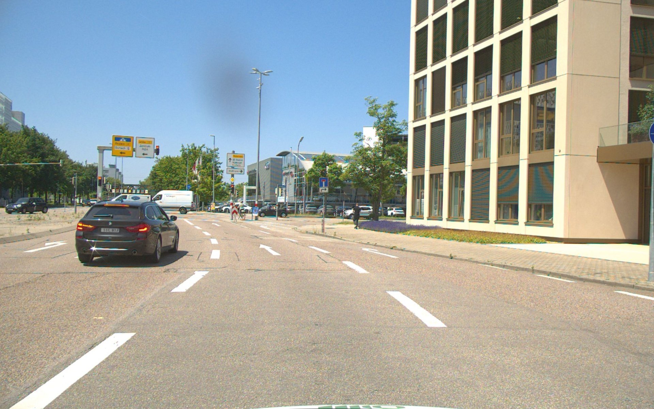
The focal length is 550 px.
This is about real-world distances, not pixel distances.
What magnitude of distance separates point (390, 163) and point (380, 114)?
463 cm

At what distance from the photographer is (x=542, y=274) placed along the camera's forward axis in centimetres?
1377

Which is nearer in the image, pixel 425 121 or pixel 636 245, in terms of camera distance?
pixel 636 245

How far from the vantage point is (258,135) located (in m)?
55.0

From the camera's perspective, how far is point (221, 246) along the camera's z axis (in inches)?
734

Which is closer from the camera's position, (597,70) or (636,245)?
(636,245)

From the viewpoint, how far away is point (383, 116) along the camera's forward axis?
175 ft

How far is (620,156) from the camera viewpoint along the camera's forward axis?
2577cm

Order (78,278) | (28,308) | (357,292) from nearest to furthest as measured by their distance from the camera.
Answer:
(28,308) < (357,292) < (78,278)

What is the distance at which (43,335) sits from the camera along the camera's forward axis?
19.9 feet

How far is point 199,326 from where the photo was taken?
6.51 meters

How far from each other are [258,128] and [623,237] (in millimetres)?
36142

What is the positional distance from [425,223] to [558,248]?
16988 millimetres

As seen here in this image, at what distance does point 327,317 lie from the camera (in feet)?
23.7

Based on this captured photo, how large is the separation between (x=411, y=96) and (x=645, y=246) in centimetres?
2237

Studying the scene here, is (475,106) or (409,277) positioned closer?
(409,277)

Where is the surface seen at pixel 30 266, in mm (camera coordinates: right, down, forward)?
(-6674, 1362, 12153)

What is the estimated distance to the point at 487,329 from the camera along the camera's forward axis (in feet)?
22.8

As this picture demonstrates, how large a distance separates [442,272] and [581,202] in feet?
55.6

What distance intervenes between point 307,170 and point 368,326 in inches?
2510

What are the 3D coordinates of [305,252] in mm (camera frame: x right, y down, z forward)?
(-883, 1583, 17865)

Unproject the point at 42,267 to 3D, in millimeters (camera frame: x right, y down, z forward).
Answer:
(-6274, 1365, 11906)

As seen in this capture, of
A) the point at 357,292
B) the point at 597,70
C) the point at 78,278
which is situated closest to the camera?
the point at 357,292
